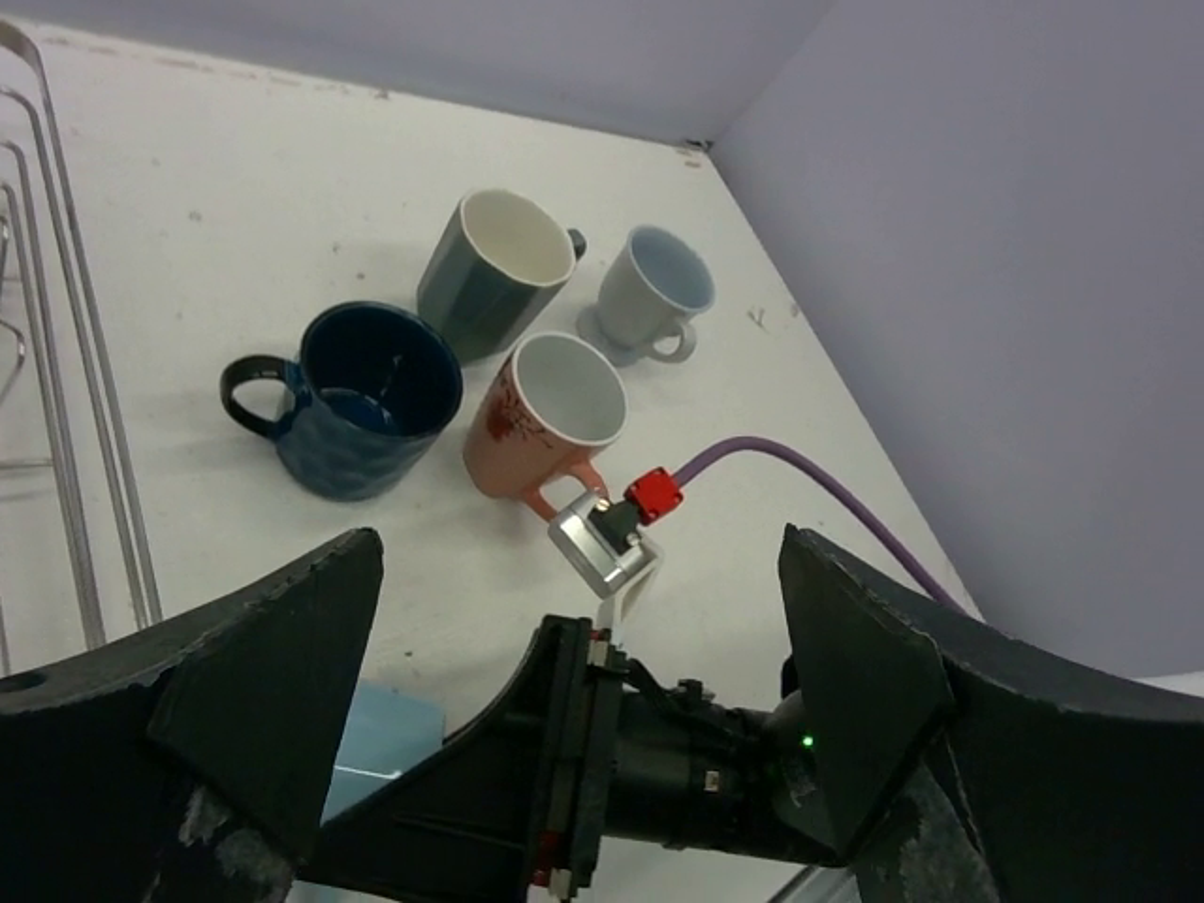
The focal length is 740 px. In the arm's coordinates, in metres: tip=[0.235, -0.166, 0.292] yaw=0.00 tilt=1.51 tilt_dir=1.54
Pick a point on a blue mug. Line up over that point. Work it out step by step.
Blue mug: pixel (373, 384)
Where the gripper would land: (274, 830)
Error right in the picture ≈ -0.014 m, after correcting for the viewing angle (in raw pixels, the point is right of the landing spot)
Error up in the picture ≈ 0.247 m
Picture right, in the arm's axes = (cos(yaw), sin(yaw)) = (cos(0.00), sin(0.00)) = (1.000, 0.000)
Picture up, in the arm's axes = (-sin(yaw), cos(yaw)) = (0.000, 1.000)
Move = error right × picture right + error up × picture up = -0.014 × (1.000, 0.000) + 0.247 × (0.000, 1.000) = (-0.014, 0.247) m
Target = tip + move = (0.235, -0.166) + (-0.014, 0.247) = (0.221, 0.081) m
Length of the move = √((-0.014)² + 0.247²) = 0.247 m
Lined up before the move (within 0.02 m)? 0.247 ≥ 0.02, so no
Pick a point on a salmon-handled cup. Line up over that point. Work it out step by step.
Salmon-handled cup: pixel (561, 394)
Where the gripper would land: (274, 830)
Error right in the picture ≈ 0.094 m
Error up in the picture ≈ 0.255 m
Picture right, in the arm's axes = (cos(yaw), sin(yaw)) = (cos(0.00), sin(0.00)) = (1.000, 0.000)
Picture up, in the arm's axes = (-sin(yaw), cos(yaw)) = (0.000, 1.000)
Move = error right × picture right + error up × picture up = 0.094 × (1.000, 0.000) + 0.255 × (0.000, 1.000) = (0.094, 0.255) m
Target = tip + move = (0.235, -0.166) + (0.094, 0.255) = (0.329, 0.089) m
Length of the move = √(0.094² + 0.255²) = 0.272 m
Lined up before the move (within 0.02 m)? 0.272 ≥ 0.02, so no
